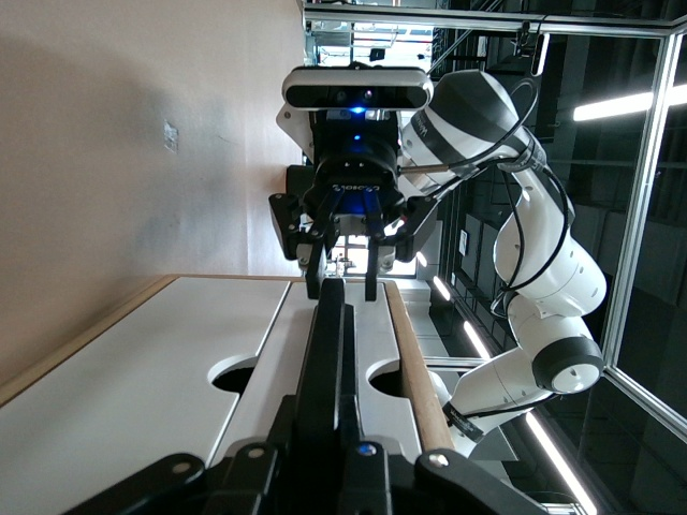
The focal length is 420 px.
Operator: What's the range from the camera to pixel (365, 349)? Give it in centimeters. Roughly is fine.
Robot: 25
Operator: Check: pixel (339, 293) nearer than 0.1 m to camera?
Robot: No.
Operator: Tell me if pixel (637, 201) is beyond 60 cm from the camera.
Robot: Yes.
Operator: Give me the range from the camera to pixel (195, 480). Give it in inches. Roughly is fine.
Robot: 4
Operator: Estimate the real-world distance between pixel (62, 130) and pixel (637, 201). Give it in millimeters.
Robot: 1612
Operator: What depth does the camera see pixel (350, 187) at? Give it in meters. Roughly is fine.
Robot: 0.33
